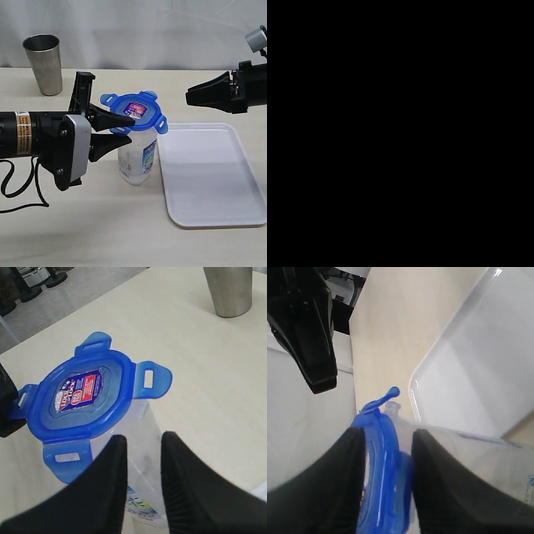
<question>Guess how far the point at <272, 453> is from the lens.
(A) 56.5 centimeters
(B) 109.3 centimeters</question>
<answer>A</answer>
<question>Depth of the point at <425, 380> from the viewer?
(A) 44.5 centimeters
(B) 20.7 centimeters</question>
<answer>A</answer>
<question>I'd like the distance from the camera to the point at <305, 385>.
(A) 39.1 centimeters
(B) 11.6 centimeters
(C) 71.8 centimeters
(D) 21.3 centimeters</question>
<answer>C</answer>
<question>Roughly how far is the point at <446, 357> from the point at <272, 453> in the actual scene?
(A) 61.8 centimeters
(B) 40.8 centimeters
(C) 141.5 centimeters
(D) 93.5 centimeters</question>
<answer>B</answer>
